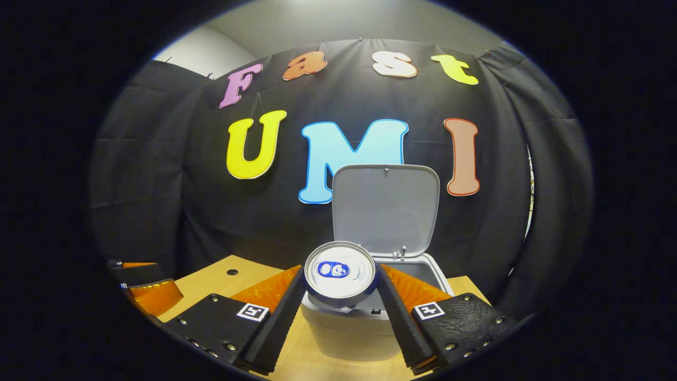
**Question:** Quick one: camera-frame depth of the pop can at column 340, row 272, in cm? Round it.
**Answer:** The depth is 13 cm.

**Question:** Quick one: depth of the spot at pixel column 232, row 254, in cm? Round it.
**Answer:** The depth is 68 cm.

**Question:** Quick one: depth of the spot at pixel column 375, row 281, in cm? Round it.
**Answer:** The depth is 12 cm.

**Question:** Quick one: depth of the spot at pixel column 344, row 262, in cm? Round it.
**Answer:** The depth is 13 cm.

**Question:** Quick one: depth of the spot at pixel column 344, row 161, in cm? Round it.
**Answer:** The depth is 49 cm.

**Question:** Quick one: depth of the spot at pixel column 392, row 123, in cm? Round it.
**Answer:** The depth is 46 cm.

